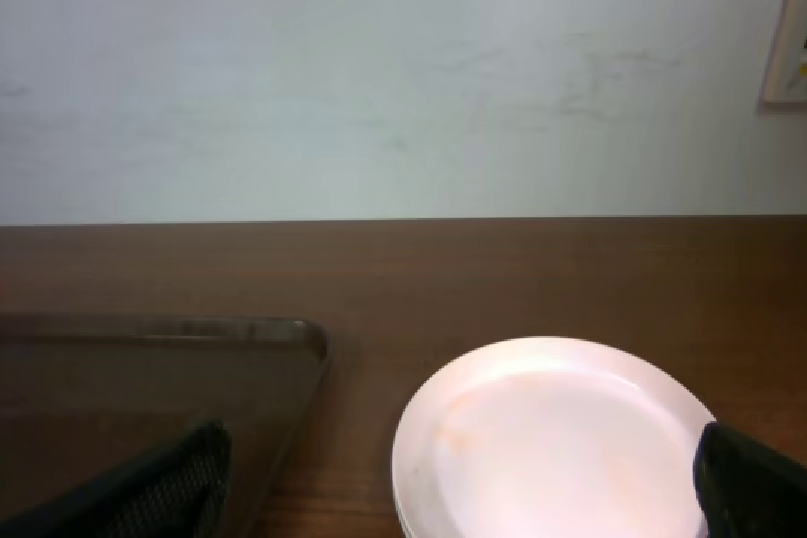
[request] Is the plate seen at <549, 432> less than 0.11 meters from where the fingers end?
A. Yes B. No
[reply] B. No
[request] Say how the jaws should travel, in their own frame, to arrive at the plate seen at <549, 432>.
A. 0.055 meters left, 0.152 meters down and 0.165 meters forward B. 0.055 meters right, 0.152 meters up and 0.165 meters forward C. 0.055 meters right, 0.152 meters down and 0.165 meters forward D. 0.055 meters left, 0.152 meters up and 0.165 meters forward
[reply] C. 0.055 meters right, 0.152 meters down and 0.165 meters forward
